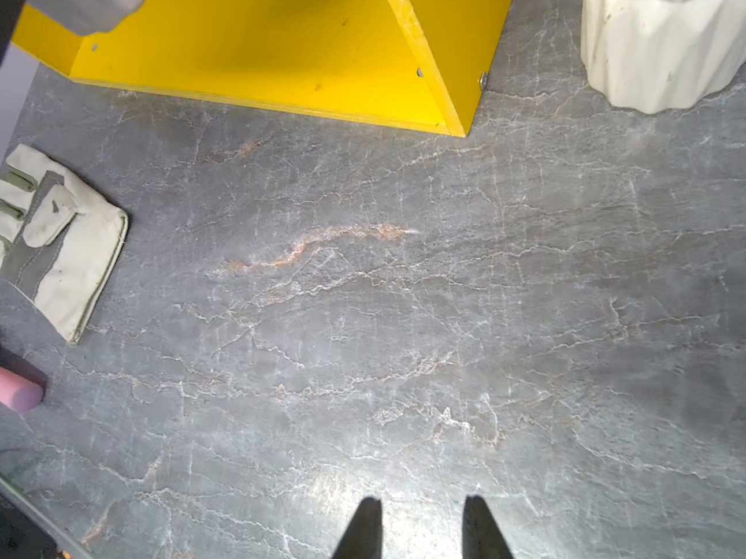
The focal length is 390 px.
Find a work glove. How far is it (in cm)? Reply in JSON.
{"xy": [54, 230], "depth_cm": 40.0}
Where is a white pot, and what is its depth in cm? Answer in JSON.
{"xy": [675, 23], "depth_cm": 17.1}
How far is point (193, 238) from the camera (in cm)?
34.0
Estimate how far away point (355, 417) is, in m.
0.26
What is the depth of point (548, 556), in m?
0.20
